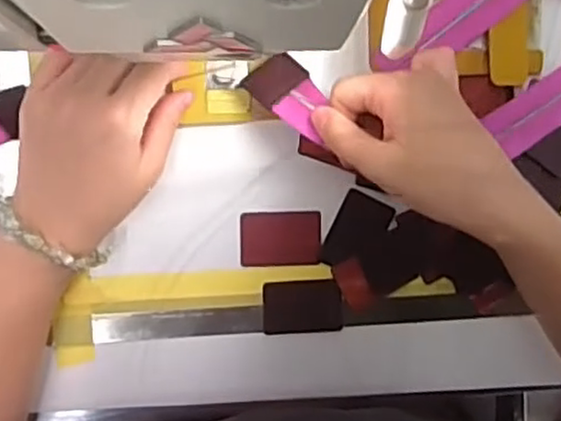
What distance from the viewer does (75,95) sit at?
35.0cm

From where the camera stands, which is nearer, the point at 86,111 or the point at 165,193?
the point at 86,111

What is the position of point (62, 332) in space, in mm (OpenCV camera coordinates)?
(-136, 76, 426)

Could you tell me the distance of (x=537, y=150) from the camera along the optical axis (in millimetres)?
449

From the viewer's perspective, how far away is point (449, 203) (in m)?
0.355

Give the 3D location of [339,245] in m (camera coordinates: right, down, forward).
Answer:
(0.038, 0.023, 0.443)

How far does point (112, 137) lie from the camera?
1.138 ft

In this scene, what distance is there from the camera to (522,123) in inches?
17.52

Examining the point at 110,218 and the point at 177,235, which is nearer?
the point at 110,218

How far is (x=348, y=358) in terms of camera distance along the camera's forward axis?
464 mm

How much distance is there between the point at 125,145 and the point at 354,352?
21.5cm

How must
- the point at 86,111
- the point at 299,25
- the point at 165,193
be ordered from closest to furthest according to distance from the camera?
1. the point at 299,25
2. the point at 86,111
3. the point at 165,193

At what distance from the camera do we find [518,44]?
0.437 metres

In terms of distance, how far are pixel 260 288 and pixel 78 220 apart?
0.129 m

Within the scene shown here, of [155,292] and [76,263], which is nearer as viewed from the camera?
[76,263]

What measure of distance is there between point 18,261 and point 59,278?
24mm

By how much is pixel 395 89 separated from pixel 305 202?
0.107 meters

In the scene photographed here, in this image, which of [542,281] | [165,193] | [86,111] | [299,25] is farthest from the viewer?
[165,193]

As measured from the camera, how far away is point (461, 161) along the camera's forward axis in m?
0.355

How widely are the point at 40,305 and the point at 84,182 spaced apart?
0.242ft

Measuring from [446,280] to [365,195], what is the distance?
0.081m

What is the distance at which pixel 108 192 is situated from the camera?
36.3 cm

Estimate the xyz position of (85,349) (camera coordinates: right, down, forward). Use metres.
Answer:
(-0.123, 0.088, 0.430)
